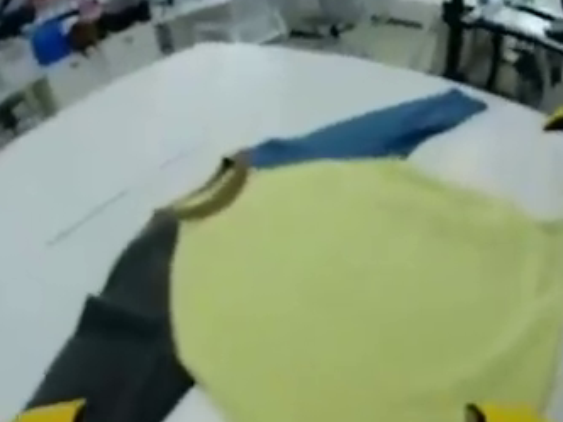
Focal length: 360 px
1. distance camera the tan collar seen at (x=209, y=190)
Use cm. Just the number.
42.4
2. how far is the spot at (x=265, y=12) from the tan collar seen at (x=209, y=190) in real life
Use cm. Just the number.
222.9
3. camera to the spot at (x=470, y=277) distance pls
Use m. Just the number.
0.288
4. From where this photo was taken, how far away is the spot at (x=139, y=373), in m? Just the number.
0.256
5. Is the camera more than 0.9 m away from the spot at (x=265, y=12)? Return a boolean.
True
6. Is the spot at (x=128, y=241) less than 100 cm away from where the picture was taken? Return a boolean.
True
